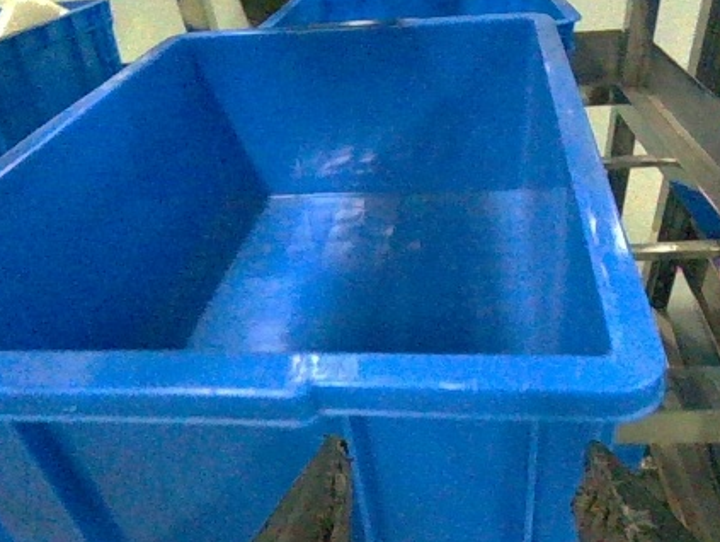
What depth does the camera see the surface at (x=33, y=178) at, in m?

It's roughly 0.442 meters from the lens.

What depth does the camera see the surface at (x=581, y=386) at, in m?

It's roughly 0.213 meters from the lens.

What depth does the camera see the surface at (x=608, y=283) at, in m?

It's roughly 0.256 meters from the lens.

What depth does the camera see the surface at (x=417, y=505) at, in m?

It's roughly 0.265 meters from the lens.

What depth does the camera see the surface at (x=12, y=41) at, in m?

It's roughly 0.856 meters from the lens.

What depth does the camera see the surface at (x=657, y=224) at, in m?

It's roughly 1.195 meters from the lens.

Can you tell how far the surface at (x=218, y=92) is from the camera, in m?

0.692 meters, roughly.

